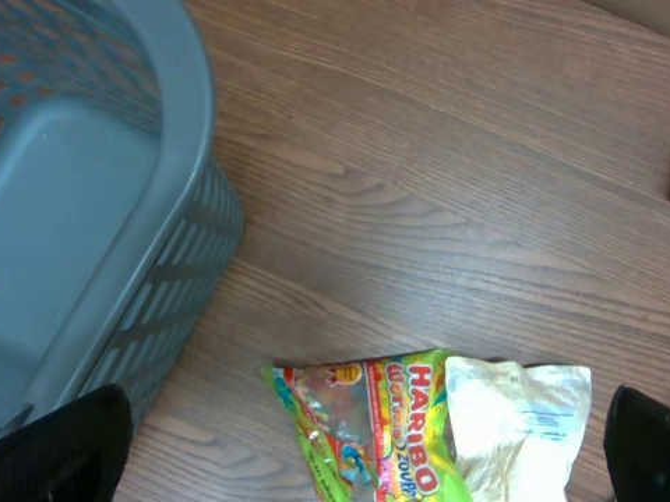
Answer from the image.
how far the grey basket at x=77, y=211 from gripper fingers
443mm
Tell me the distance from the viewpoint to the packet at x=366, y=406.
388mm
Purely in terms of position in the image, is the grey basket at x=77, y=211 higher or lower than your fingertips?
higher
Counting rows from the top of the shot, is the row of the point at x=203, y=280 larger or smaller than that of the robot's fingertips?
smaller
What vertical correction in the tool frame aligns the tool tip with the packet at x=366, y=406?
down by 216mm
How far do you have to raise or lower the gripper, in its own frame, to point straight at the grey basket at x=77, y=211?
down by 82mm
